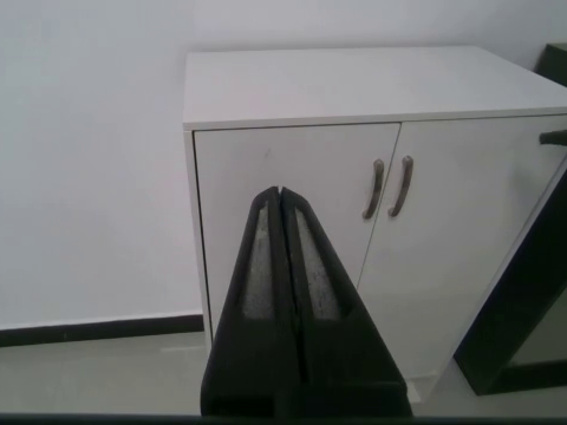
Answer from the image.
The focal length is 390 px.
distance from camera to the surface at 137,158 = 0.751 meters
sensor-to-surface at 548,139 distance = 0.528 meters
depth order the surface at 462,386 vs the surface at 8,301 - farther = the surface at 462,386
deeper of the surface at 415,155 and the surface at 176,378 = the surface at 176,378
